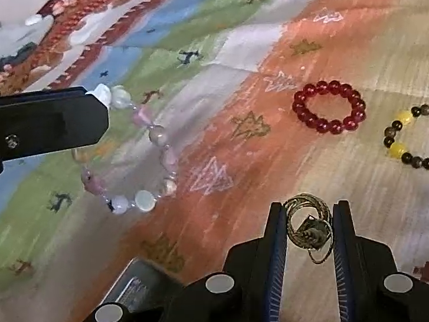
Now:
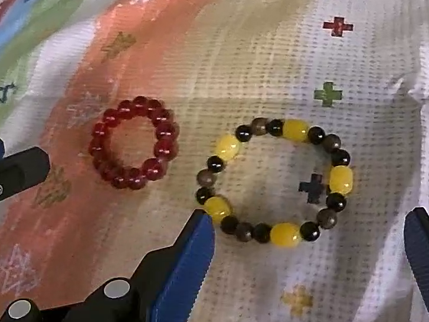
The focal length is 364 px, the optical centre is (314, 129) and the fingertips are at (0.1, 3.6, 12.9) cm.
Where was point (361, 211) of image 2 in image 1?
out of view
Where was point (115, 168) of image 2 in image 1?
[318, 119]
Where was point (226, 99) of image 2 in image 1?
[400, 93]
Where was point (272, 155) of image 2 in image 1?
out of view
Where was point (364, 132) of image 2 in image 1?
out of view
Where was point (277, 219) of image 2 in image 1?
out of view
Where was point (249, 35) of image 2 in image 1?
[413, 61]
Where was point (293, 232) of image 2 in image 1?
out of view
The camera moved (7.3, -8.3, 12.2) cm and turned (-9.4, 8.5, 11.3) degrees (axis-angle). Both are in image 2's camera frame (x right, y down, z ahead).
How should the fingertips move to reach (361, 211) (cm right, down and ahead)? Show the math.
Match in image 1: out of view, so can't triangulate
Depth: about 17.3 cm
Right of the camera = (x - centre x) * depth / focal length = (361 - 314) * 17.3 / 364 = 2.2 cm
Down from the camera = (y - centre y) * depth / focal length = (211 - 129) * 17.3 / 364 = 3.9 cm
Offset = (right, down, depth) - fingertips = (2.2, 3.9, 17.3) - (0.1, 3.6, 12.9) = (2.1, 0.3, 4.4) cm
Between the fingers? no
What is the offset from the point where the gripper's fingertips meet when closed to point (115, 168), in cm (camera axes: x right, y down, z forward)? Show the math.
Match in image 1: (318, 119)
Lens distortion: too large to triangulate
Depth: about 20.5 cm
Right of the camera: about -12.6 cm
Down from the camera: about 2.5 cm
Offset = (right, down, depth) - fingertips = (-12.6, 2.5, 20.5) - (0.1, 3.6, 12.9) = (-12.7, -1.1, 7.6) cm
Between the fingers? no
